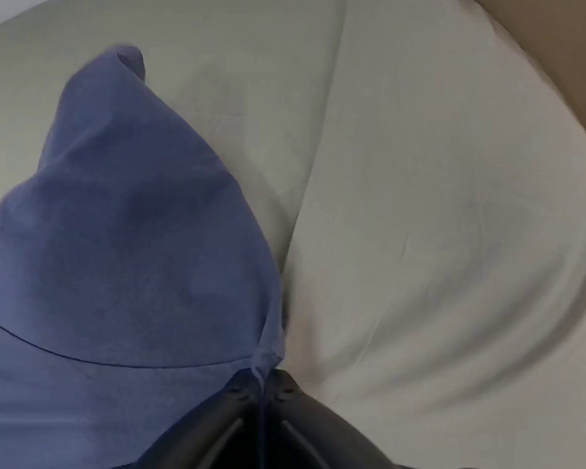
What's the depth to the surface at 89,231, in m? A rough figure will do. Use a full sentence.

The surface at 89,231 appears at a camera distance of 0.12 m.

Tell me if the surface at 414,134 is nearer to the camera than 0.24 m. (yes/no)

yes

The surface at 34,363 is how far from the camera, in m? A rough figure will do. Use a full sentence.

The camera is separated from the surface at 34,363 by 0.09 m.

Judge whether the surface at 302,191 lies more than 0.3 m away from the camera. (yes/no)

no

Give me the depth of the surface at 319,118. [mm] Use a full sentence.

The camera sees the surface at 319,118 at a depth of 175 mm.

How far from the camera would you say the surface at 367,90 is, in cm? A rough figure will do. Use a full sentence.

The surface at 367,90 is at a depth of 19 cm.

